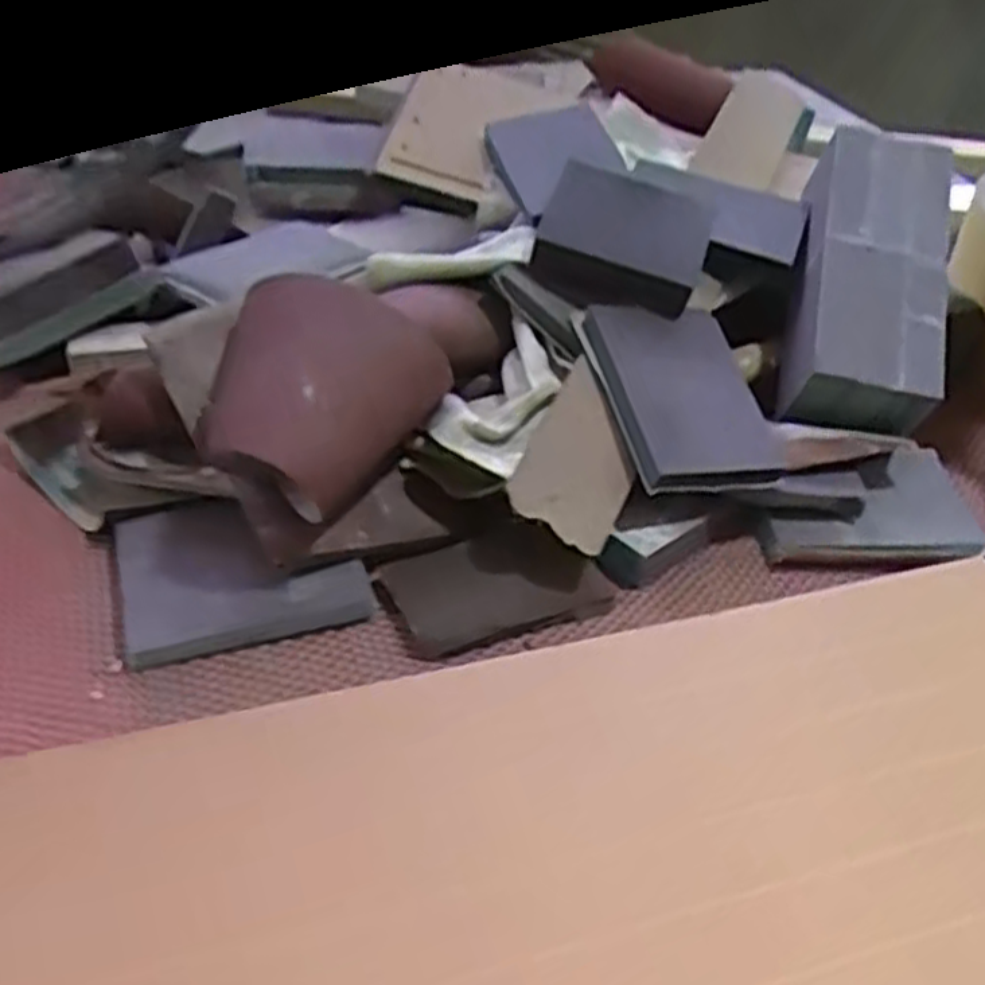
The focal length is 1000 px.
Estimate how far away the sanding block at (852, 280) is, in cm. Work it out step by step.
Edges: (895, 137), (856, 430)
Real size ~ 18.3 cm
Size in pixels = sqrt((895 - 856)**2 + (430 - 137)**2) = 296 px
Distance from the camera = focal length * real size / size in pixels = 1000 * 18.3 / 296 = 61.8 cm
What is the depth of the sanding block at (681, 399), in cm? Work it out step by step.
Edges: (641, 308), (721, 491)
Real size ~ 11.3 cm
Size in pixels = sqrt((721 - 641)**2 + (491 - 308)**2) = 200 px
Distance from the camera = focal length * real size / size in pixels = 1000 * 11.3 / 200 = 56.5 cm
